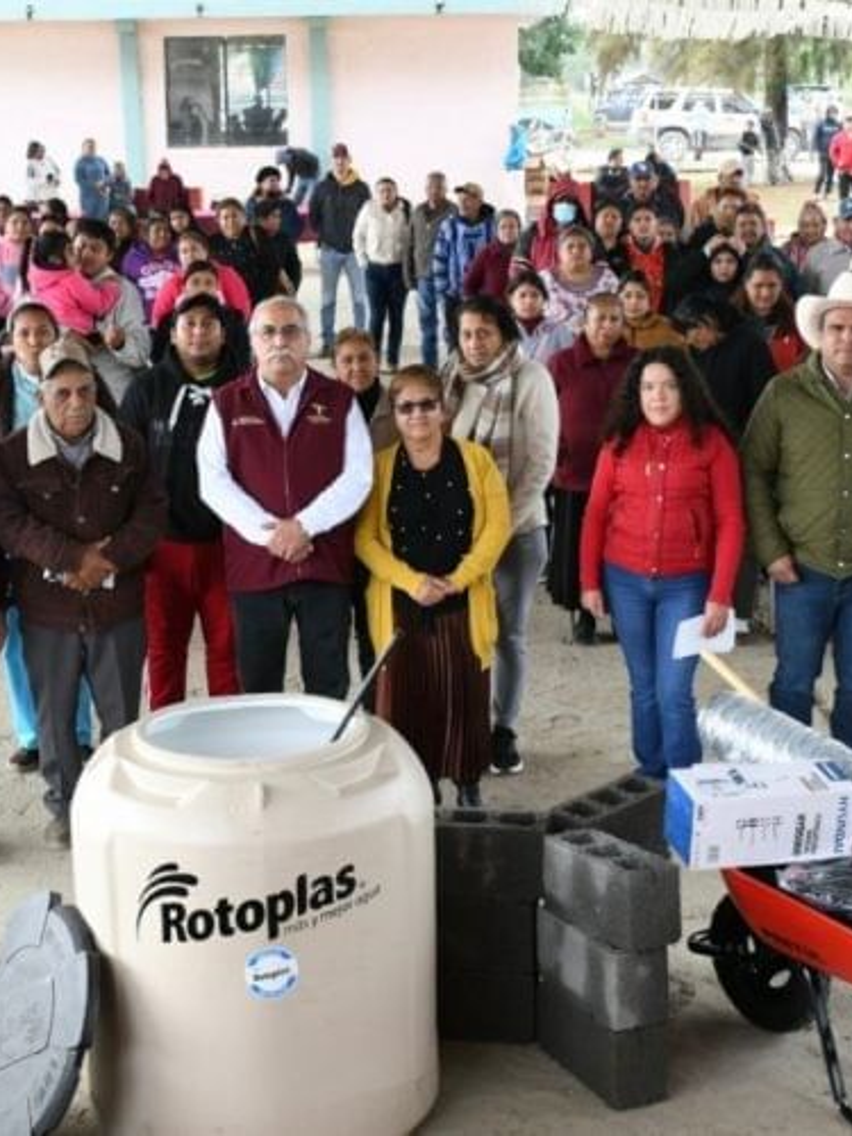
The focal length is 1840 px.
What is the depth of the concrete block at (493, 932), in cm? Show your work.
Opposite edges: (438, 937), (535, 937)
Real size ≈ 27.4 cm
Size in pixels = 535 - 438 = 97 px
Distance = focal length * real size / size in pixels = 1840 * 27.4 / 97 = 519.8 cm
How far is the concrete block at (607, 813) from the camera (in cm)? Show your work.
Opposite edges: (545, 818), (664, 837)
Real size ≈ 35.5 cm
Size in pixels = sqrt((664 - 545)^2 + (837 - 818)^2) = 121 px
Distance = focal length * real size / size in pixels = 1840 * 35.5 / 121 = 539.8 cm
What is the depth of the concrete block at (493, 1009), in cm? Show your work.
Opposite edges: (438, 1009), (536, 1009)
Real size ≈ 27.9 cm
Size in pixels = 536 - 438 = 98 px
Distance = focal length * real size / size in pixels = 1840 * 27.9 / 98 = 523.8 cm
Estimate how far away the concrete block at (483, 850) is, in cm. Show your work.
Opposite edges: (435, 854), (542, 854)
Real size ≈ 29.9 cm
Size in pixels = 542 - 435 = 107 px
Distance = focal length * real size / size in pixels = 1840 * 29.9 / 107 = 514.2 cm
